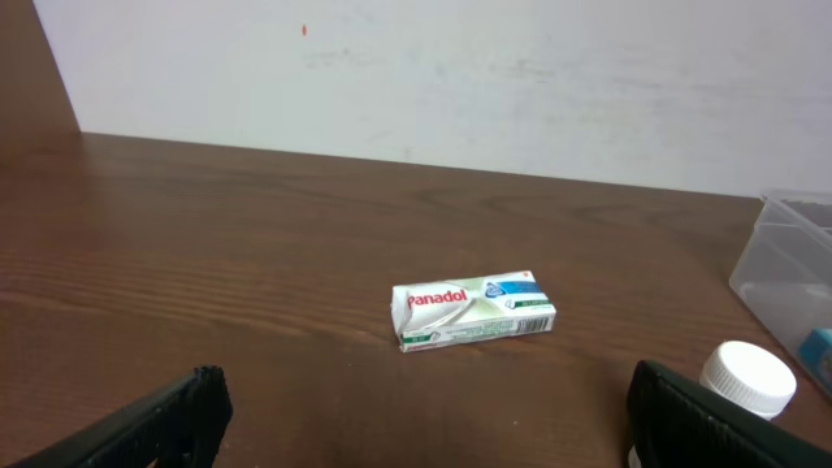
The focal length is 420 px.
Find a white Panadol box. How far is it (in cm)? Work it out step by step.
Pixel: (473, 313)
Edge pixels: (391, 320), (551, 301)
Span in the image = √((551 - 391)² + (320 - 301)²) = 161 px
True span ≈ 12.5 cm
Depth = focal length · true span / span in the image = 420 · 12.5 / 161 = 32.6 cm
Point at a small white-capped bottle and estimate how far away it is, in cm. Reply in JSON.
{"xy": [746, 381], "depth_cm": 17.3}
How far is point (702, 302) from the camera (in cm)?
39.0
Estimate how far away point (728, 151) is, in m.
0.559
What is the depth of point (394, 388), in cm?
28.9
